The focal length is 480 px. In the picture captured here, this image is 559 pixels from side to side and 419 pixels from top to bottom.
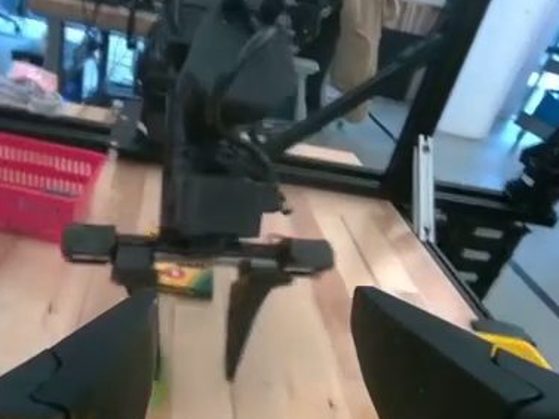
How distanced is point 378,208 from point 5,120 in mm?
546

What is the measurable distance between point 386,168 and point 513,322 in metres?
1.747

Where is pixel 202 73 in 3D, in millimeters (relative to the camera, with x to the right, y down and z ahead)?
(-43, -75, 264)

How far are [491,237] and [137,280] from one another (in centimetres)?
65.8

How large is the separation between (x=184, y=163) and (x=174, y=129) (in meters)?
0.039

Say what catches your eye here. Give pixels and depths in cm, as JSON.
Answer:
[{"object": "crayon box", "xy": [183, 277], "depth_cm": 43.6}]

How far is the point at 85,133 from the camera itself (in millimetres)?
655

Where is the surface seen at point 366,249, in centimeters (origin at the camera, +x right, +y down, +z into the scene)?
(10.4, 4.9, 60.0)

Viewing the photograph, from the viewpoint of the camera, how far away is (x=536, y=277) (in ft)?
8.628

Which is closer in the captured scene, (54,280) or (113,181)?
(54,280)

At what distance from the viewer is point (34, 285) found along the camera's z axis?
0.387 metres

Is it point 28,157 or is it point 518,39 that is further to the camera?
point 518,39

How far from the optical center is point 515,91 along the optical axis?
4.351 m

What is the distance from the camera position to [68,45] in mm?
1988

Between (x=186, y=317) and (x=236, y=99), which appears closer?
(x=236, y=99)

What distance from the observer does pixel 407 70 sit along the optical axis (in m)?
0.663

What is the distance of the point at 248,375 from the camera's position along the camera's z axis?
0.367 meters

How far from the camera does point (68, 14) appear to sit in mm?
1773
